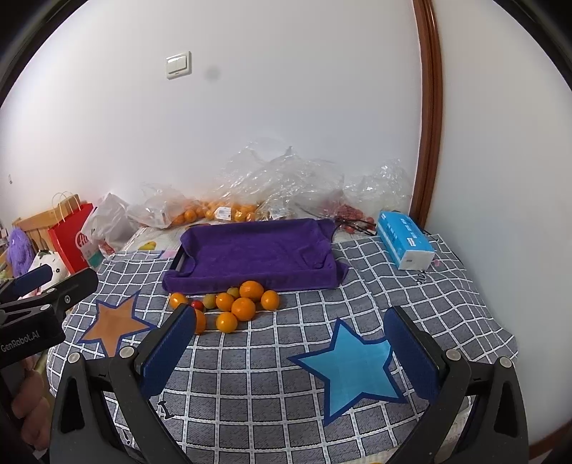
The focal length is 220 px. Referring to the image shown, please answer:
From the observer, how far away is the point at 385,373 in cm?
24.7

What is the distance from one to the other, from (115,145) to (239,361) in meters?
0.834

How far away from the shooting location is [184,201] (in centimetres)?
59.1

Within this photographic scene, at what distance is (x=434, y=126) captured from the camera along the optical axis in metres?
0.514

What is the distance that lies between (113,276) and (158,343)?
0.518 meters

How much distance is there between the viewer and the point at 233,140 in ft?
1.978

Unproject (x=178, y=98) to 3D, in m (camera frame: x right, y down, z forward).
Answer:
(-0.350, -0.453, 0.513)

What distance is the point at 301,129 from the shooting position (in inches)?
23.28

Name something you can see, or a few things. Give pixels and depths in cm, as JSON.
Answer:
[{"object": "blue star", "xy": [352, 367], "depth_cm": 26.1}]

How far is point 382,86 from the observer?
0.505 meters

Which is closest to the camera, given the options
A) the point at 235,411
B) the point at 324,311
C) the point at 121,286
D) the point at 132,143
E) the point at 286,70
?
the point at 235,411

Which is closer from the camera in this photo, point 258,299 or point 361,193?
point 258,299

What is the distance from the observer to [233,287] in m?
0.382

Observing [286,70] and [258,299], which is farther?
[286,70]

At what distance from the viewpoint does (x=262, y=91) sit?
0.524 meters

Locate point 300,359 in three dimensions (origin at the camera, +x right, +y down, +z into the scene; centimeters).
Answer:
(1.3, 16.2, 27.7)

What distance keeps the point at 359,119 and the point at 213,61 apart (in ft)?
1.580

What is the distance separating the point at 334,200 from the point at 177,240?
0.435 metres
